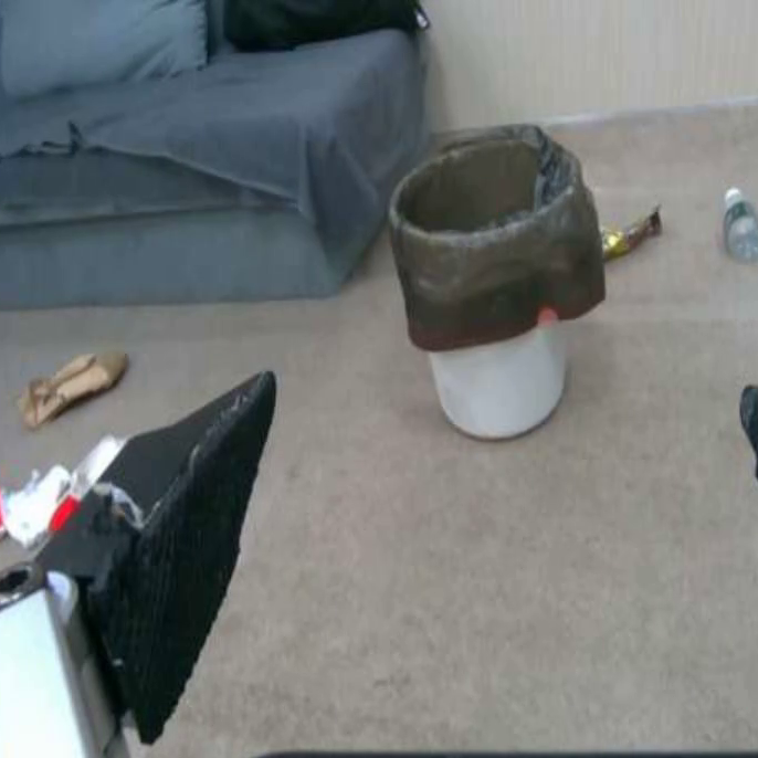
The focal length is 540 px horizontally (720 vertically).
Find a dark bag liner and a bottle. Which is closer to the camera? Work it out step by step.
Dark bag liner: at (496, 235), depth ~ 63.2 cm
Bottle: at (743, 233), depth ~ 96.9 cm
Depths: 63.2 < 96.9
Closer to the camera: dark bag liner
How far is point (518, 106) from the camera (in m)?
1.63
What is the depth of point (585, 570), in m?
0.63
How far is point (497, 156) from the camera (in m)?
0.81
